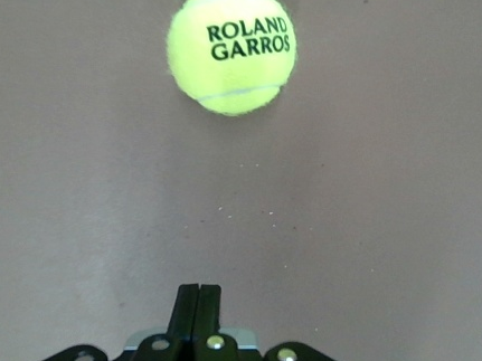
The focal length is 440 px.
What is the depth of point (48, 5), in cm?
24.5
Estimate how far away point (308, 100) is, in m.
0.281
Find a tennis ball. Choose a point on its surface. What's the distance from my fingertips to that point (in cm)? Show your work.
Where the fingertips would meet: pixel (199, 310), depth ≈ 16.4 cm
Tennis ball: pixel (233, 47), depth ≈ 20.4 cm
Forward = object depth - fingertip depth = 20.4 - 16.4 = 4.0 cm
Right of the fingertips ≈ 1.3 cm
Down from the fingertips ≈ -10.9 cm
Straight-line distance = sqrt(forward^2 + right^2 + down^2) = sqrt(4.0^2 + 1.3^2 + (-10.9)^2) = 11.7 cm
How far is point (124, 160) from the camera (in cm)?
28.2
